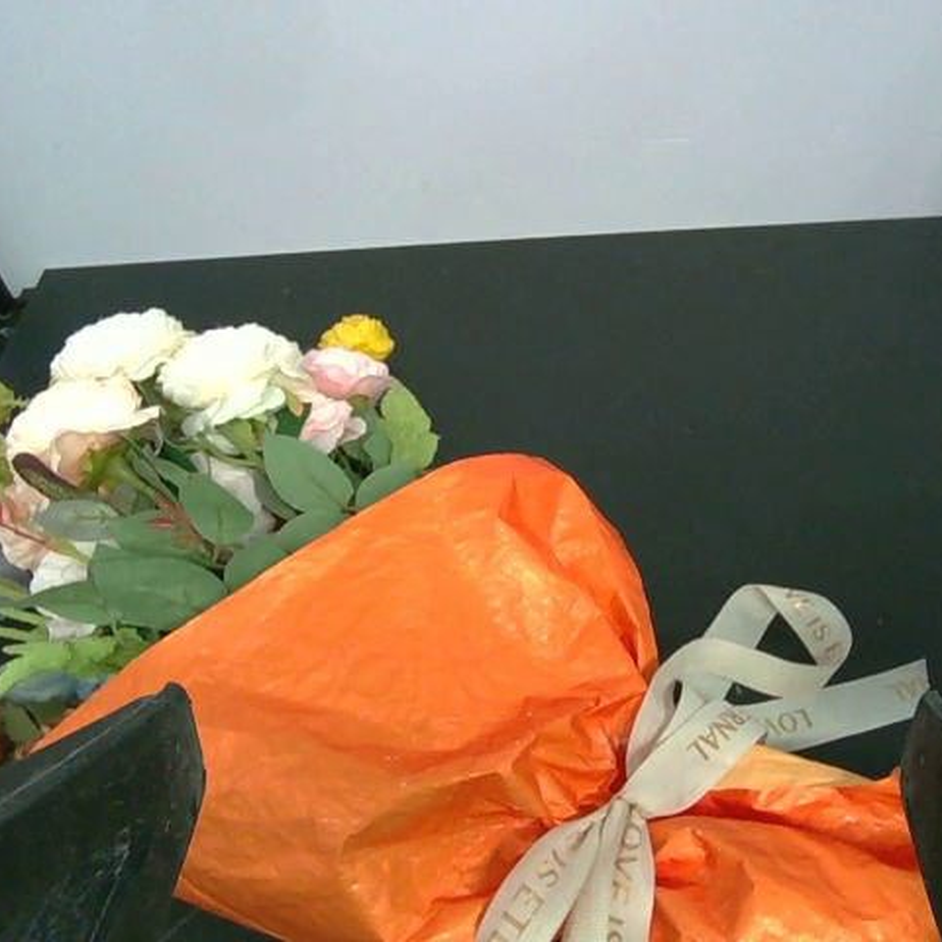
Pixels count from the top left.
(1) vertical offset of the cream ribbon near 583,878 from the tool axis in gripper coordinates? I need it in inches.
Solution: Shift 6.7 inches down.
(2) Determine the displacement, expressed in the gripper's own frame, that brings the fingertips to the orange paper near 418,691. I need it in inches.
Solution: Move 2.1 inches to the left, 5.0 inches down and 6.1 inches forward.
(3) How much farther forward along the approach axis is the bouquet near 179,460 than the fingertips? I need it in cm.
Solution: Roughly 24.9 centimeters.
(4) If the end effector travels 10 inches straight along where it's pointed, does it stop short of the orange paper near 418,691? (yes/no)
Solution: no
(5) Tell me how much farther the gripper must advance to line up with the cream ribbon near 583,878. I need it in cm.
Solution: About 10.8 centimeters, forward only.
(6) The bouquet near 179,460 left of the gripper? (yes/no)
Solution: yes
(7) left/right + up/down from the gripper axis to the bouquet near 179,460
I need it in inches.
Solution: The alignment correction needed for the bouquet near 179,460 in the gripper's own frame is 7.0 inches to the left and 3.0 inches down.
